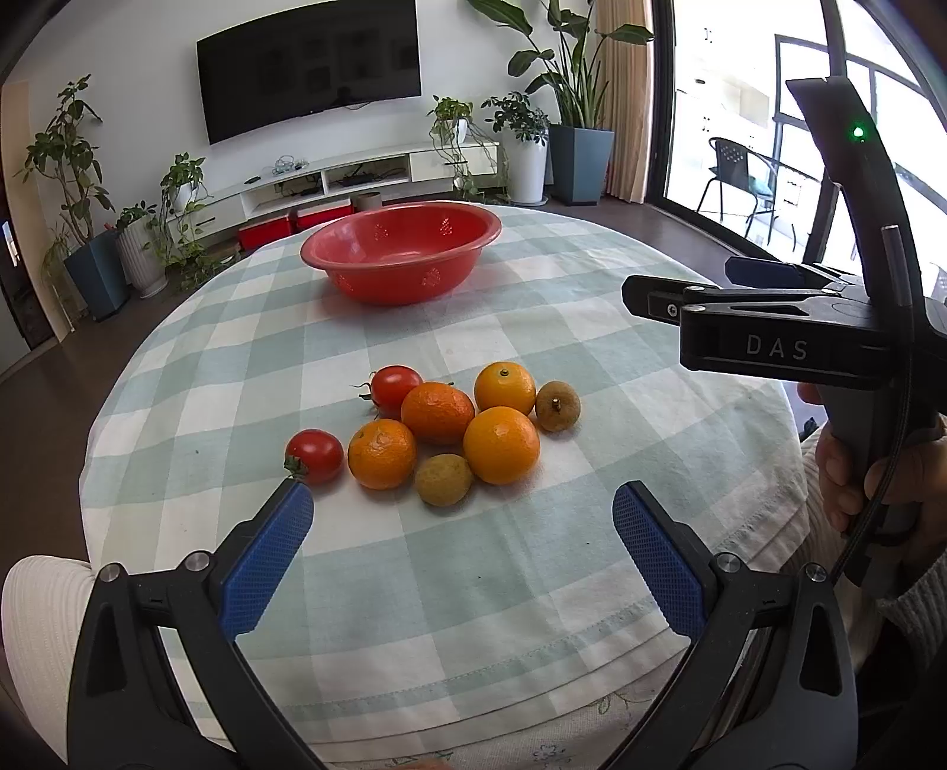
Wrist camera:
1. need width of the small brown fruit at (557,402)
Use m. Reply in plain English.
It's about 0.026 m across.
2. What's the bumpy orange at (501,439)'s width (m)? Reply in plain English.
0.036 m wide.
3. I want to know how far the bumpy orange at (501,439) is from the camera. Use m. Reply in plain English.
About 0.169 m from the camera.
